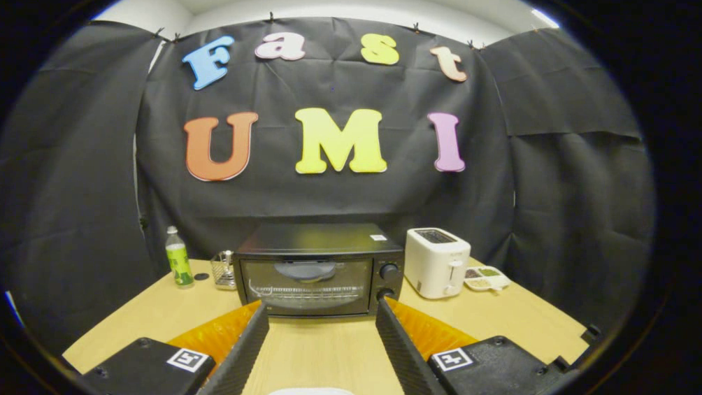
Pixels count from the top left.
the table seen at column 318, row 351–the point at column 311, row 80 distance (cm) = 105
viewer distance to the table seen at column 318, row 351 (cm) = 31
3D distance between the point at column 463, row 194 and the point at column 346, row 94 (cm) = 70
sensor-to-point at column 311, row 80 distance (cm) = 85
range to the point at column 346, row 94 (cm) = 89
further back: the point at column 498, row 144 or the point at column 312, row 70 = point at column 498, row 144
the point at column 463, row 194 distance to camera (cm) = 94
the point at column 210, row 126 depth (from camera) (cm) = 75
